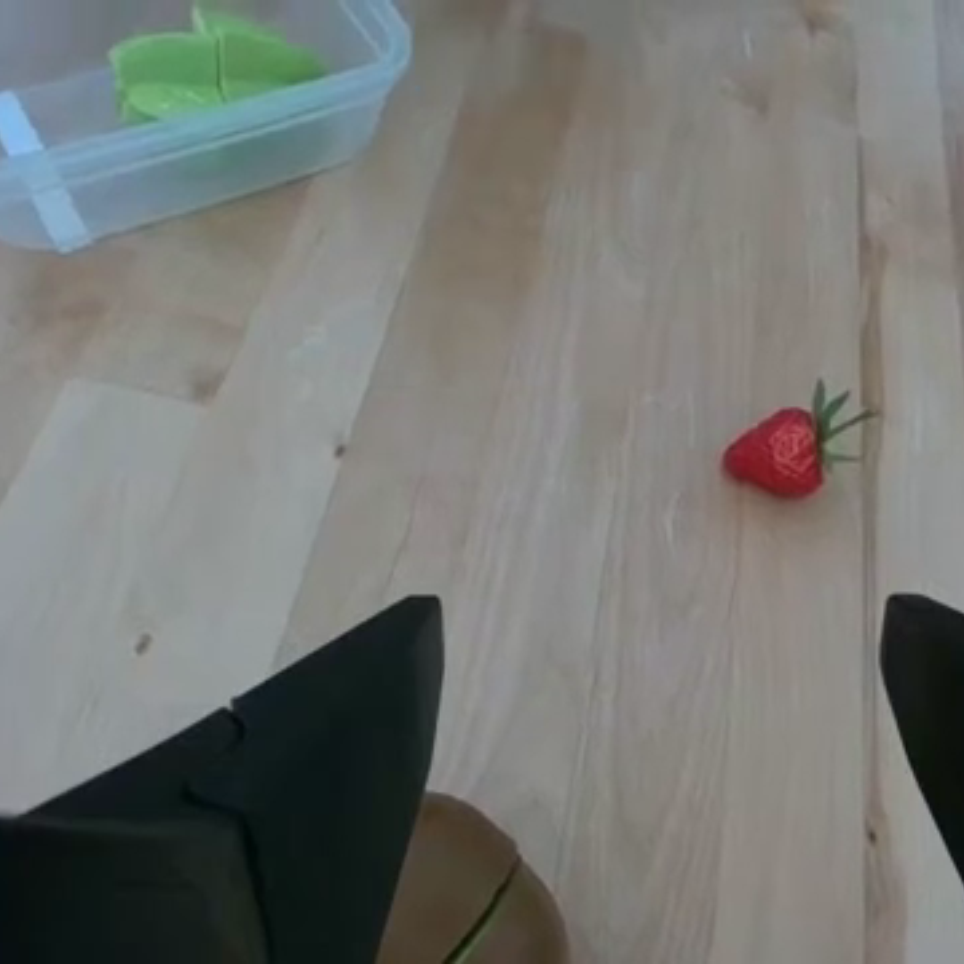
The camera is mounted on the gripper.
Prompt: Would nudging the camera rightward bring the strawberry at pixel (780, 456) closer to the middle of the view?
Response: Yes.

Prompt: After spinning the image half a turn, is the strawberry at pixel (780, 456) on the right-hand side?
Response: No.

